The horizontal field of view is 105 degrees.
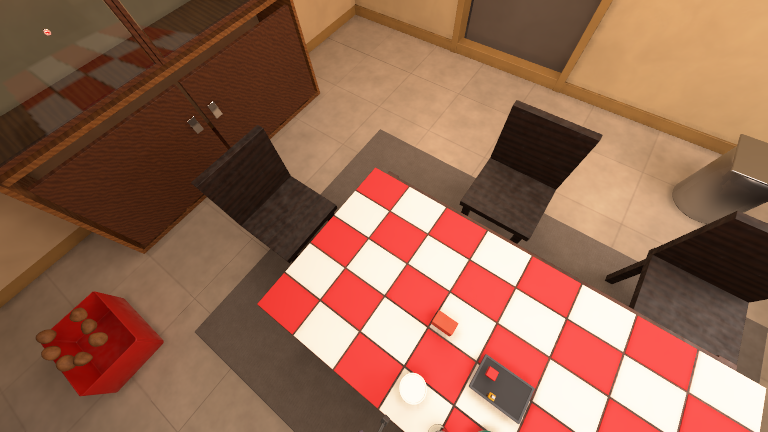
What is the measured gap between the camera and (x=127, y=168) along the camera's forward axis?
2.007m

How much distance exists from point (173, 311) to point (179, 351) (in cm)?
30.6

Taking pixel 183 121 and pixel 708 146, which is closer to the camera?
pixel 183 121

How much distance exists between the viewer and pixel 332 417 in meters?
1.857

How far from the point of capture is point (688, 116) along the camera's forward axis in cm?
254.8

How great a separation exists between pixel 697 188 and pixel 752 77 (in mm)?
863

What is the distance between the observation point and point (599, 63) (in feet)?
8.672

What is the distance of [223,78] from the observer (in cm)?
223.6

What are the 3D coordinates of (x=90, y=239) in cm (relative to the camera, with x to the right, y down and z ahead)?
(-252.3, 20.2, 253.2)

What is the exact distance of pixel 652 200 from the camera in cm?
243.3

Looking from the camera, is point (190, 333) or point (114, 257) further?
point (114, 257)

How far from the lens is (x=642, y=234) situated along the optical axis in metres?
2.307

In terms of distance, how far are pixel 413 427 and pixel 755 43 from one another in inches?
128.67

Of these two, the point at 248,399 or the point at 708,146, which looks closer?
the point at 248,399

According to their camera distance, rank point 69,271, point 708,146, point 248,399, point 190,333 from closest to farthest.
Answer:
point 248,399, point 190,333, point 69,271, point 708,146

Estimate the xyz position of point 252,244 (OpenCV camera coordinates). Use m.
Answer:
(-1.087, 0.236, 2.435)

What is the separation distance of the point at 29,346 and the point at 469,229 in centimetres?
323.2

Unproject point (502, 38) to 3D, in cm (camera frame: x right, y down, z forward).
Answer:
(126.1, -188.8, 313.5)

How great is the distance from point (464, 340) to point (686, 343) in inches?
37.84

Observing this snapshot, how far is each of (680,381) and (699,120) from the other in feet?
8.098

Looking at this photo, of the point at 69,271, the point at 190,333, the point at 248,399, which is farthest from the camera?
the point at 69,271

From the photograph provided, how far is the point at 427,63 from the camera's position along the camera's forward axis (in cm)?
333.2

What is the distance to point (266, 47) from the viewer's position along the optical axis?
239.7 centimetres
